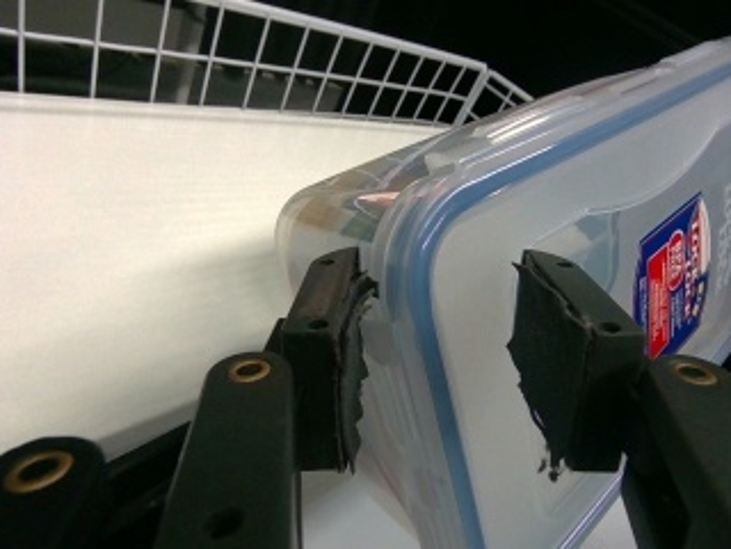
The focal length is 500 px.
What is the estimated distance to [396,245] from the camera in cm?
9.6

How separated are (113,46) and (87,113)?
30 millimetres

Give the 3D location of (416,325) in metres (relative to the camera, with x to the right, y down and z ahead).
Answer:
(0.010, 0.010, 0.098)

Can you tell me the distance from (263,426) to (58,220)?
0.498 feet

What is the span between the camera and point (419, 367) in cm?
10.1

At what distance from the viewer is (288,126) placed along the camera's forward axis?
285 mm

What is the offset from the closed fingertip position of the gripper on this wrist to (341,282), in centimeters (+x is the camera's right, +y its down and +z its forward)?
(-2.1, -0.1, -1.8)

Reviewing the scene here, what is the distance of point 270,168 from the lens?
0.26 m

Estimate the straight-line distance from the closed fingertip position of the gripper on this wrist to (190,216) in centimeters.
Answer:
13.4

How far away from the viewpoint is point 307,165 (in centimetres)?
27.4

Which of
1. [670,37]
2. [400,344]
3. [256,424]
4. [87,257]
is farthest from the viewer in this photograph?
[670,37]

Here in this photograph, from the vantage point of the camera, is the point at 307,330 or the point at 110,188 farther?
the point at 110,188

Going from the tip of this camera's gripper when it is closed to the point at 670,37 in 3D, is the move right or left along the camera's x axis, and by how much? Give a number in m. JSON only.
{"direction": "right", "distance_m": 0.627}

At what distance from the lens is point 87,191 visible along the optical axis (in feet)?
0.62

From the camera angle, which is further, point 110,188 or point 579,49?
point 579,49

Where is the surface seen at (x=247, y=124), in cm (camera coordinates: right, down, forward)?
(-6.1, -7.9, 26.5)

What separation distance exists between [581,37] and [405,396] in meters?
1.26

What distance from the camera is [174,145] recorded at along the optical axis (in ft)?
0.74

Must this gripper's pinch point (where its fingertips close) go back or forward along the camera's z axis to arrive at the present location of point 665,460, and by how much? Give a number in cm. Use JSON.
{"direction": "back", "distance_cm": 5.4}

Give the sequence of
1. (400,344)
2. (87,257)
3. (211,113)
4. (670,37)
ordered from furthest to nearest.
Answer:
(670,37) → (211,113) → (87,257) → (400,344)

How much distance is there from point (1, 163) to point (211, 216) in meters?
0.07

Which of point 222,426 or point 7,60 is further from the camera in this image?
point 7,60

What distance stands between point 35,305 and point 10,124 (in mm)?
77

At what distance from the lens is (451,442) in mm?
105

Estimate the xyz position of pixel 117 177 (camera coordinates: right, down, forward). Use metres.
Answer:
(-0.097, -0.038, 0.200)

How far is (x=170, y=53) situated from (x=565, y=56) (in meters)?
1.16

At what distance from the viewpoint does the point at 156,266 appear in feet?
0.61
